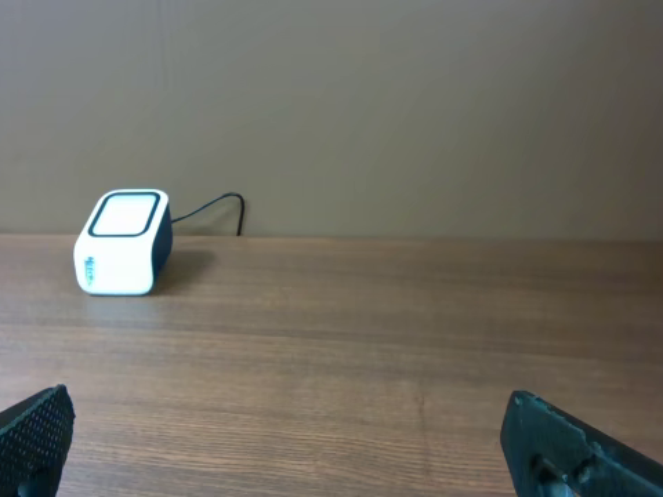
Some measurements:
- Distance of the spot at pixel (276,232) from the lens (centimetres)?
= 63.9
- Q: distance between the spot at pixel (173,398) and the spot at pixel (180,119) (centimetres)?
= 37.3
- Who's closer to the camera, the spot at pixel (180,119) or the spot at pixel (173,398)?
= spot at pixel (173,398)
